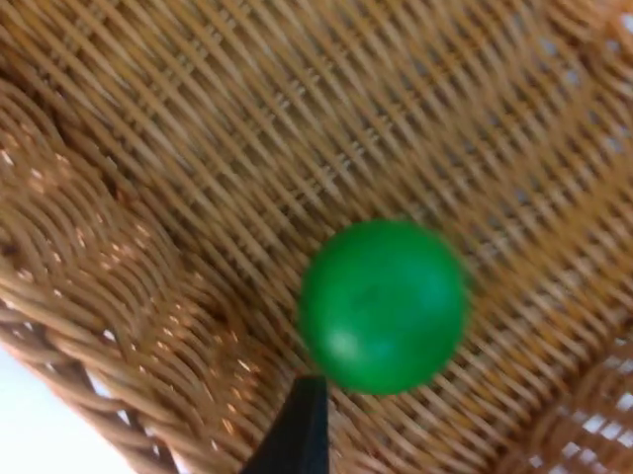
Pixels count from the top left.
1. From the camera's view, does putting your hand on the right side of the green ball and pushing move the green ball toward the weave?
yes
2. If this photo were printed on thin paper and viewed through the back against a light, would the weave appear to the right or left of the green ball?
right
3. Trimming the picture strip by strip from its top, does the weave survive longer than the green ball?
no
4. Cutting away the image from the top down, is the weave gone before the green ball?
yes
